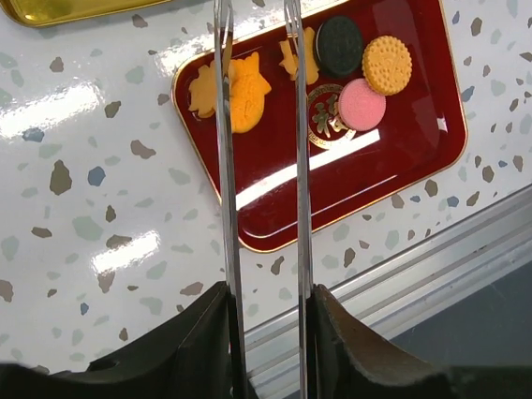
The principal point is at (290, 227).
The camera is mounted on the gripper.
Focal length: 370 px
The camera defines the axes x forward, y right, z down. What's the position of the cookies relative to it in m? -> (0.318, 0.062, -0.109)
